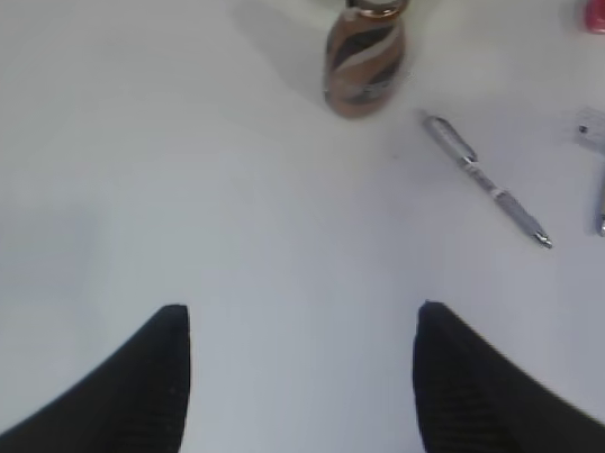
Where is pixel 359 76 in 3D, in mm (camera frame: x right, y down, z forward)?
(39, -103, 378)

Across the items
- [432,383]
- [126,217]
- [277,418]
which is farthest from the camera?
[126,217]

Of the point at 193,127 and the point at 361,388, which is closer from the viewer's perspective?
the point at 361,388

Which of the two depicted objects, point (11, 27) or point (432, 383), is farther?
point (11, 27)

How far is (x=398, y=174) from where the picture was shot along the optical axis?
1.458ft

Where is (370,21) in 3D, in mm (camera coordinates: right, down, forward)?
(41, -123, 327)

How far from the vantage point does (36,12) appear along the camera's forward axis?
1.563 ft

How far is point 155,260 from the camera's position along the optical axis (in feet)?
1.427

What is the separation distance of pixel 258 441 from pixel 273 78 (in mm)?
285

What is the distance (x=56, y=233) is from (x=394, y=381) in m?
0.285

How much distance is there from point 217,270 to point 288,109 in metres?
0.144

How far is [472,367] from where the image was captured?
0.092 meters

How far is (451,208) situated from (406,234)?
0.041 metres

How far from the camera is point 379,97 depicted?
41.3 cm

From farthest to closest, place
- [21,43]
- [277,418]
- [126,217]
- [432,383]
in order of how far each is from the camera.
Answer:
[21,43] → [126,217] → [277,418] → [432,383]

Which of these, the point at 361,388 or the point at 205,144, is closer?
the point at 361,388

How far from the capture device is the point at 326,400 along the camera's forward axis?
414 mm

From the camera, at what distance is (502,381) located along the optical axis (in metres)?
0.088

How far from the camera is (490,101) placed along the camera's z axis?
45.5 centimetres

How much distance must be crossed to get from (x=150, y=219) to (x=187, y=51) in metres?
0.149

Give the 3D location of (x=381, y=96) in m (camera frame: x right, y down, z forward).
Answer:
(0.059, -0.098, 0.412)

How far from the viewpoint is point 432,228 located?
1.430 feet

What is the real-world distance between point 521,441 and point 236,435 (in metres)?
0.368
